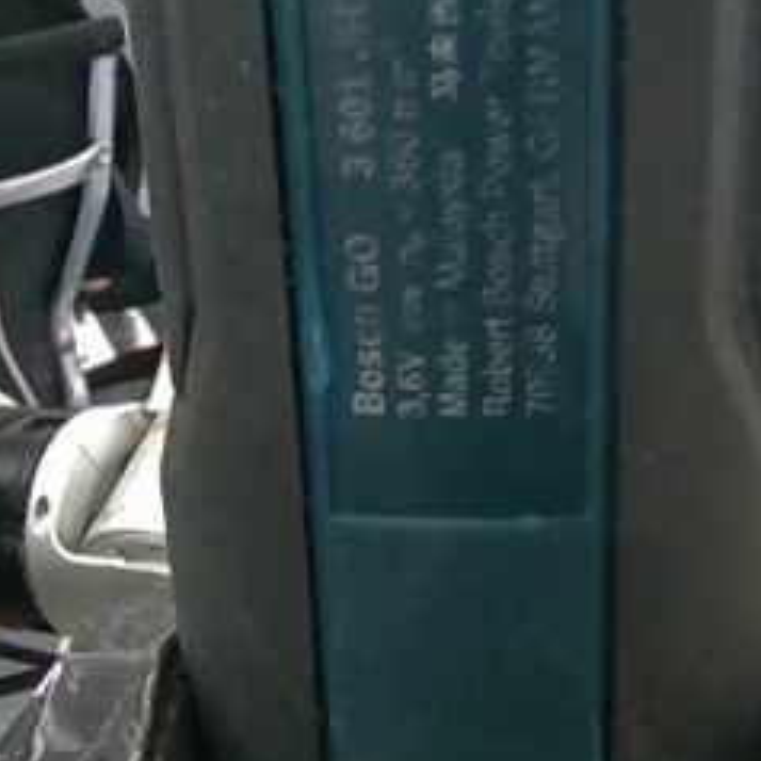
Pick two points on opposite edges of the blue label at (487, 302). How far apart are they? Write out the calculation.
Physical size ≈ 1.5 cm
Edge pixels: (298, 302), (609, 302)
Size in pixels = 609 - 298 = 311 px
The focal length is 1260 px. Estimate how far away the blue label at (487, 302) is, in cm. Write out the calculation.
Depth = focal length · physical size / size in pixels = 1260 · 1.5 / 311 = 6.1 cm
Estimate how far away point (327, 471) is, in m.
0.063
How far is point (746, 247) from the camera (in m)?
0.062
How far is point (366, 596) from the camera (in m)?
0.065
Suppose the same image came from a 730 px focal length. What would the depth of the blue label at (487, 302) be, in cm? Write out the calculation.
Depth = focal length · physical size / size in pixels = 730 · 1.5 / 311 = 3.5 cm
